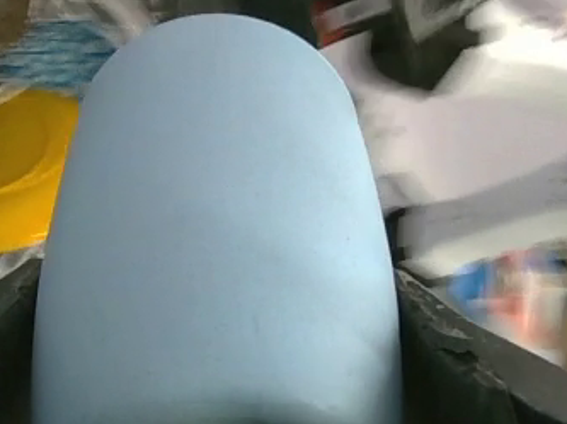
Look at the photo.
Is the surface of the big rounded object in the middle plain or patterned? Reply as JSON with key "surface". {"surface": "plain"}
Give me the range from the camera to the point at column 211, row 205. Use a full sentence. The distance between the camera and the point at column 211, row 205 comes out to 10.6 cm.
Please tell me the depth of the spot at column 240, row 402 as seen from the camera. Use a full sentence. The spot at column 240, row 402 has a depth from the camera of 8.7 cm.
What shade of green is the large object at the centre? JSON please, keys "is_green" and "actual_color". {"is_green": false, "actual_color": "light blue"}
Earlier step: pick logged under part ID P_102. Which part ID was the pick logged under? The pick was logged under part ID P_102.
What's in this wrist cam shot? A large, smooth object with a rounded top fills the middle of the view, with a yellow item at the left edge and blurry clutter behind it.
